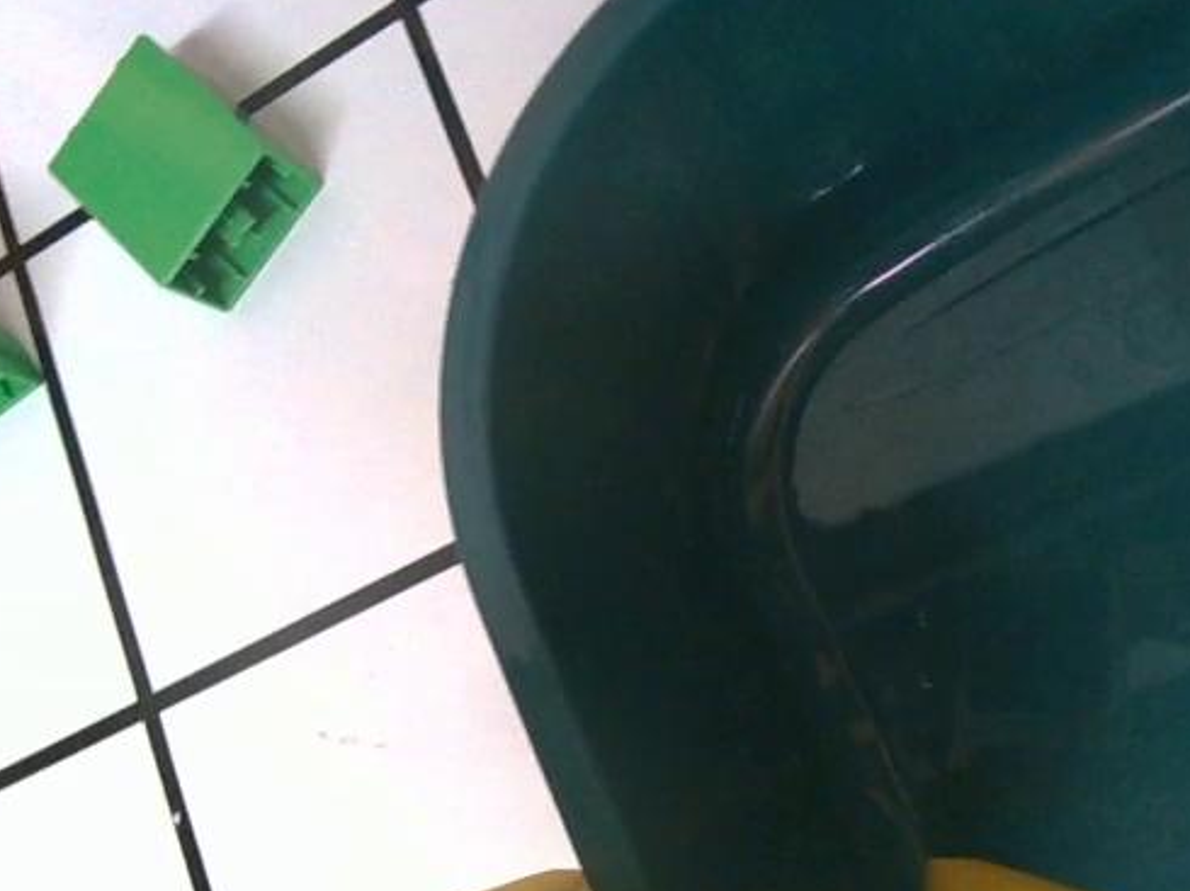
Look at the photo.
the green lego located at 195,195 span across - 4.1 cm
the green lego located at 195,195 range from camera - 16.8 cm
